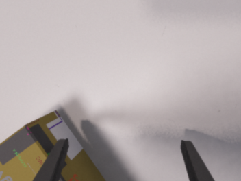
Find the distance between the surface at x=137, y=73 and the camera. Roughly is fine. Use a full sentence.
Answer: The surface at x=137, y=73 is at a depth of 14 centimeters.
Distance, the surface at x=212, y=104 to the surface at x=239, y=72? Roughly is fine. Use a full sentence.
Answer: From the surface at x=212, y=104 to the surface at x=239, y=72 it is 2 centimeters.
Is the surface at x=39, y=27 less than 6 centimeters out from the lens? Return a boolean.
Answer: false
